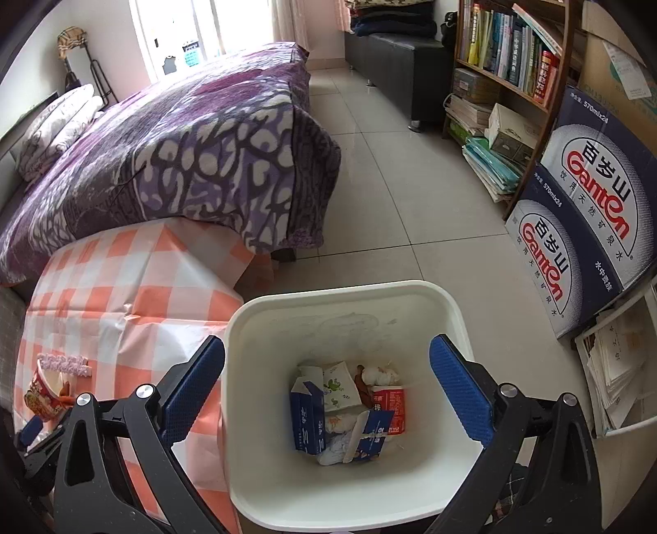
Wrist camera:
Q: Please tell me the depth of the point at (146, 414) as seen from the camera. Use centimeters.
A: 5.0
Q: How far away from the viewer does the point at (193, 270) sit, in centimeters?
A: 28.5
Q: Tell me if the point at (293, 81) is farther away than the point at (480, 272). Reply YES or NO.
A: NO
Q: What's the camera's distance to the point at (457, 264), in centimeters?
A: 55.3
Q: Which has the larger depth value, the point at (540, 330) or the point at (118, 212)?
A: point at (540, 330)
